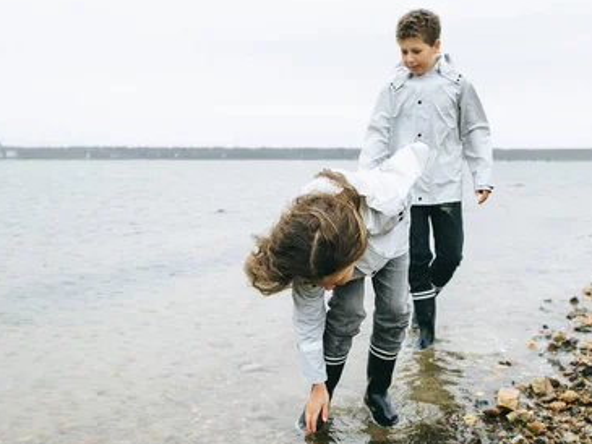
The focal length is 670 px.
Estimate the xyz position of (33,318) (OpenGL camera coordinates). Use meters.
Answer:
(-2.85, -1.04, -7.26)

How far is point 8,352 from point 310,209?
158 inches

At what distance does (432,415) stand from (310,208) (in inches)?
66.5

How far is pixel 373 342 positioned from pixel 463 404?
73 centimetres

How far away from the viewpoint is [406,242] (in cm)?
375

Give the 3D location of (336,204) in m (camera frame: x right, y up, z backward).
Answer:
(0.18, 0.08, -3.05)

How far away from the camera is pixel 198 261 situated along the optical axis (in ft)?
38.6

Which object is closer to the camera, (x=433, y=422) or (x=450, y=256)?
(x=433, y=422)

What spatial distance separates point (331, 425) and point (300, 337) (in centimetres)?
73

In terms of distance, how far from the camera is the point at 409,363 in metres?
5.03

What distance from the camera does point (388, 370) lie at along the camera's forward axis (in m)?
3.89

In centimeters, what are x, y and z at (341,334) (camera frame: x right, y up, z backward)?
(25, -61, -369)

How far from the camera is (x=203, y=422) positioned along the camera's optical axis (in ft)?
13.4

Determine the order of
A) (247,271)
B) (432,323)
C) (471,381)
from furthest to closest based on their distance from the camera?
(432,323) > (471,381) > (247,271)

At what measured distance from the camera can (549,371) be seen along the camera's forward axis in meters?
4.70

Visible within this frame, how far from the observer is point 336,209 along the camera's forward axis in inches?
119

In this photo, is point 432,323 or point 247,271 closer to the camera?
point 247,271

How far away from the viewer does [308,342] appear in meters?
3.47

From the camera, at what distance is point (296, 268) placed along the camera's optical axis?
3.04 m

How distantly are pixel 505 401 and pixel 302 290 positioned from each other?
1.43m

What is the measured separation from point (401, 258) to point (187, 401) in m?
1.78

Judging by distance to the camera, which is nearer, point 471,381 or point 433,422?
point 433,422

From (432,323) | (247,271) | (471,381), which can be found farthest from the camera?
(432,323)
